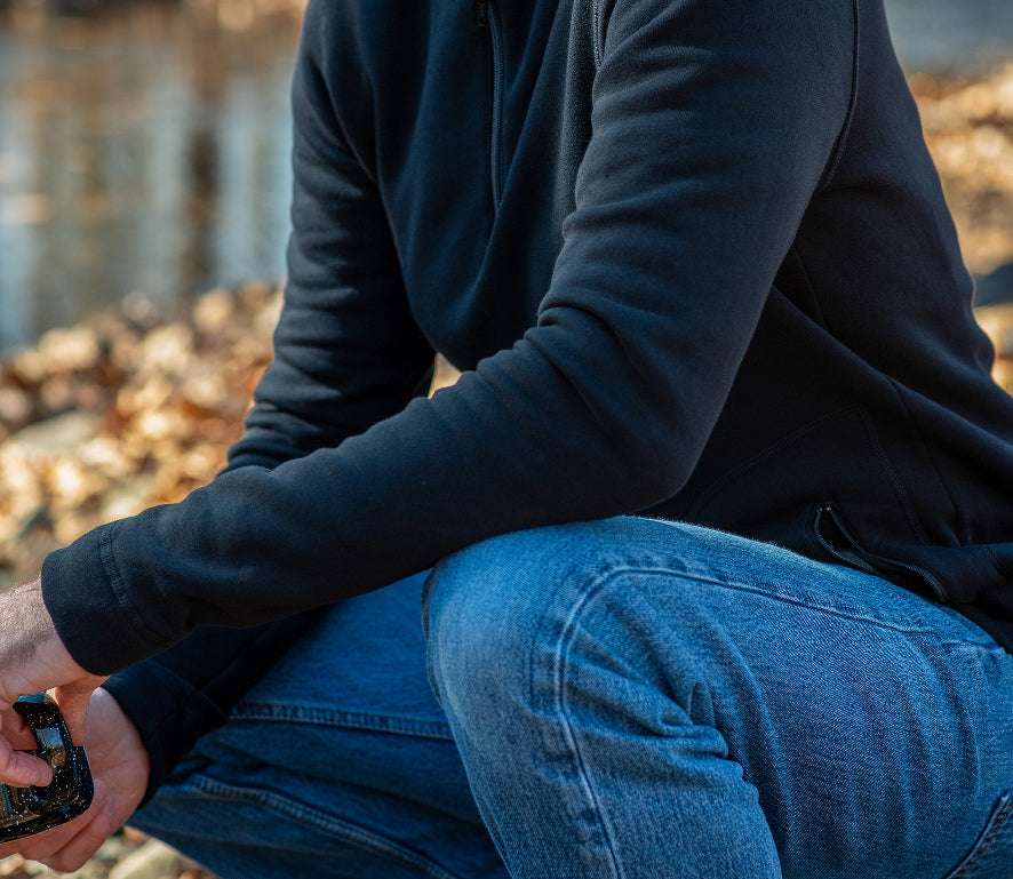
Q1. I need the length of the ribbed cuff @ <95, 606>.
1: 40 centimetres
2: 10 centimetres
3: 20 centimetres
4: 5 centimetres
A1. 2

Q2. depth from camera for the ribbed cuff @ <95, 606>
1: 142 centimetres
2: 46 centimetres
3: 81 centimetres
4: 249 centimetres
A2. 1

